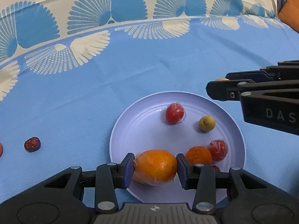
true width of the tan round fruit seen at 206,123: 2.8 centimeters
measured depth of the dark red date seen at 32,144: 22.4 centimeters
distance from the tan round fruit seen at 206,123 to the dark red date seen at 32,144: 29.6 centimeters
